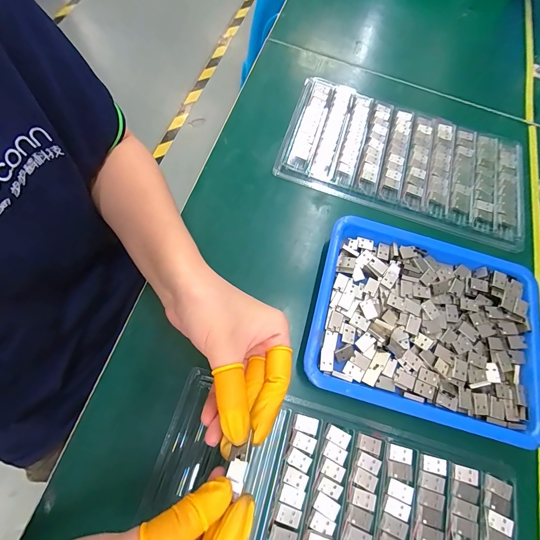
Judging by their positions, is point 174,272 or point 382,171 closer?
point 174,272

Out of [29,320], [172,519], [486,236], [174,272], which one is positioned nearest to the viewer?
[172,519]

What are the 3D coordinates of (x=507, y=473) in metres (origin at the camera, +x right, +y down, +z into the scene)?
(0.201, 0.172, 0.270)

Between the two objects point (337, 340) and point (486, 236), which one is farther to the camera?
point (486, 236)

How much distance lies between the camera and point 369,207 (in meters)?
0.365

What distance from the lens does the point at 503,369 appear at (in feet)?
0.963

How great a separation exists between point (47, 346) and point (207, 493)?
21.4 cm

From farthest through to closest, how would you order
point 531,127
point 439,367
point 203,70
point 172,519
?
1. point 203,70
2. point 531,127
3. point 439,367
4. point 172,519

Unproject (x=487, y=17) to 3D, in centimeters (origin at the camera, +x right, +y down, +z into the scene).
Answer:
(35.8, -41.5, 52.4)

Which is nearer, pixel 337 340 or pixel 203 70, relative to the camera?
pixel 337 340

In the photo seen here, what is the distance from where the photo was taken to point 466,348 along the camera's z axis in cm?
29.9

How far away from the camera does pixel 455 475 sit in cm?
26.8

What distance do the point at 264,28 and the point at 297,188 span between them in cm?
103.8

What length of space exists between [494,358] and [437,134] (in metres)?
0.280

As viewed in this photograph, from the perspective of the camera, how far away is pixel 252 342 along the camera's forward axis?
213 mm

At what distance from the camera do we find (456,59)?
473 millimetres

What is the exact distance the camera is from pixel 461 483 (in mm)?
265

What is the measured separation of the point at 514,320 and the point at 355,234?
0.568 feet

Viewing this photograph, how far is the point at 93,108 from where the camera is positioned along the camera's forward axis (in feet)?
0.898

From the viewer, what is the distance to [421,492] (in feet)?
0.854

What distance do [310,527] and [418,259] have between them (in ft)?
0.833

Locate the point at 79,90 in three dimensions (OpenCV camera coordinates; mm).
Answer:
(-152, -144, 255)

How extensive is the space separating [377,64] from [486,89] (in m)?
0.152
